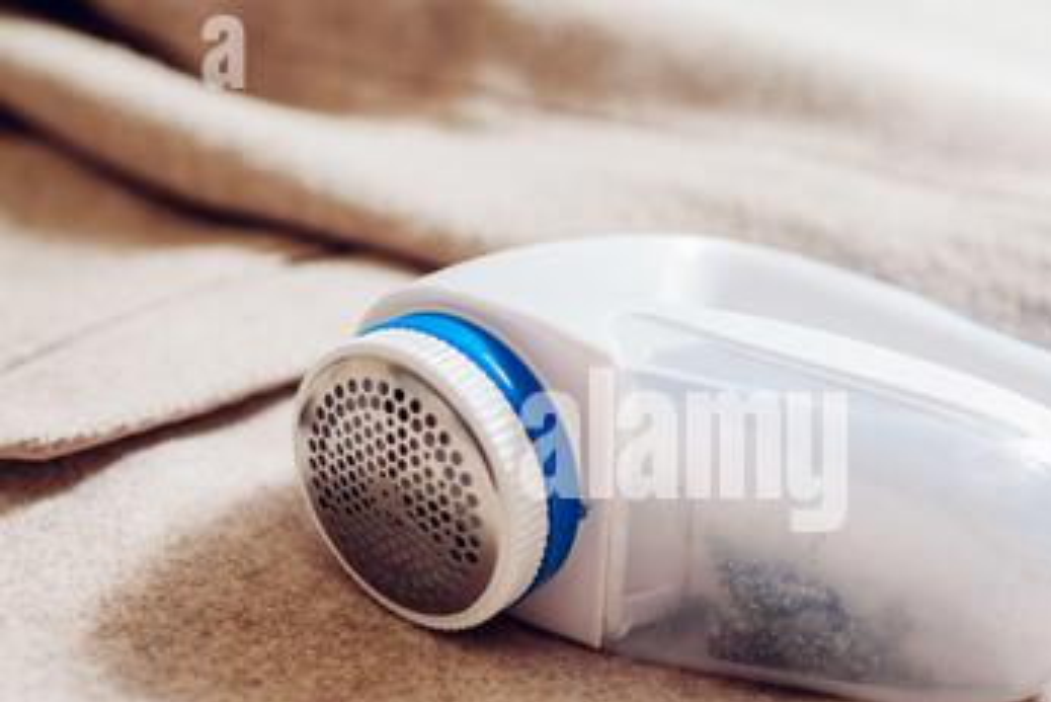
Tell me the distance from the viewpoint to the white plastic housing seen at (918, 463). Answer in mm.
Close to 362 mm.
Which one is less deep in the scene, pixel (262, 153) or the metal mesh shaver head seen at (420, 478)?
That would be the metal mesh shaver head seen at (420, 478).
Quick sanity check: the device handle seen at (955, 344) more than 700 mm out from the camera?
no
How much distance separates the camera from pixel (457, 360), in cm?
Its depth is about 36 cm.
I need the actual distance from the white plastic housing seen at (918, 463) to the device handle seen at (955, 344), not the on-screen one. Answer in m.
About 0.06 m, straight-line.
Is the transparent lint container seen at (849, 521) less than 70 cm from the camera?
yes
